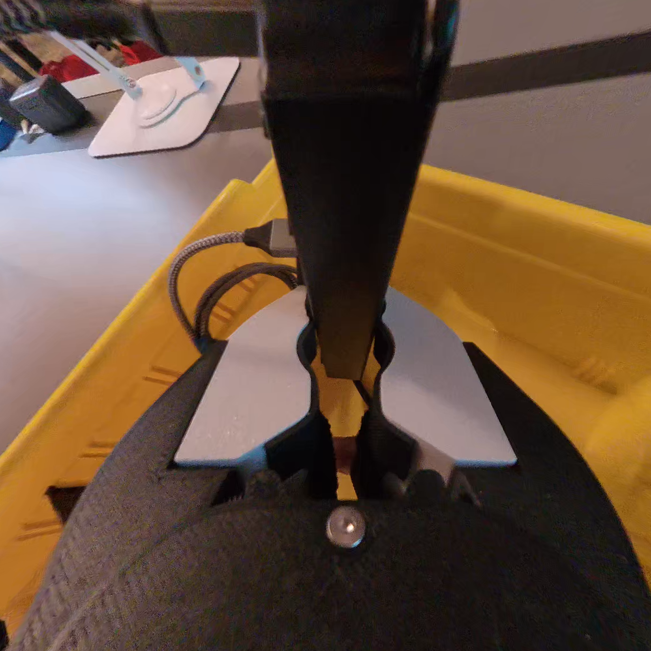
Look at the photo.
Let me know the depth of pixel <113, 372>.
It's about 0.178 m away.

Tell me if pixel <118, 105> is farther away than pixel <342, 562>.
yes

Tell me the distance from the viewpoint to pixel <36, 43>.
That's 2.764 m.

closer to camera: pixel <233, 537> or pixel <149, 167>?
Pixel <233, 537>, it seems.

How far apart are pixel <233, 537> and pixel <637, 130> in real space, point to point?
Roughly 0.310 m in a straight line.

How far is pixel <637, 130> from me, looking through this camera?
I'd estimate 0.191 m.

